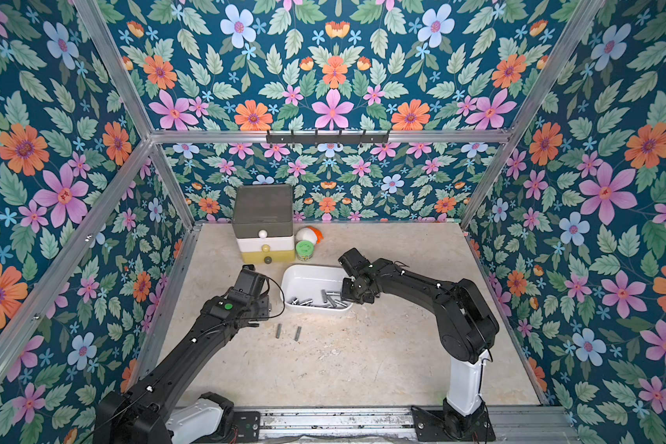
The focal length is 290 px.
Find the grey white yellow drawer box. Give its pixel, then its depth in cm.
(263, 221), 94.2 cm
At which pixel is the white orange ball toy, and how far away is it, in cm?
(310, 233), 112.1 cm
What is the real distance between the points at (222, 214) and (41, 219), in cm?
65.3
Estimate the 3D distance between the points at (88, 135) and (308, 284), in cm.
75.1
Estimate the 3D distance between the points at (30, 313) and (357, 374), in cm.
76.9
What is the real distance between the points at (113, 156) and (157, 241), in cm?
32.9
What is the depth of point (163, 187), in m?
1.080
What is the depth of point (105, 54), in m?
0.758
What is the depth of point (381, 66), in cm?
80.0
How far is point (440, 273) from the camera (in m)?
1.076
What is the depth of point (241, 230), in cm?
95.9
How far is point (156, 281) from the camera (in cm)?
104.1
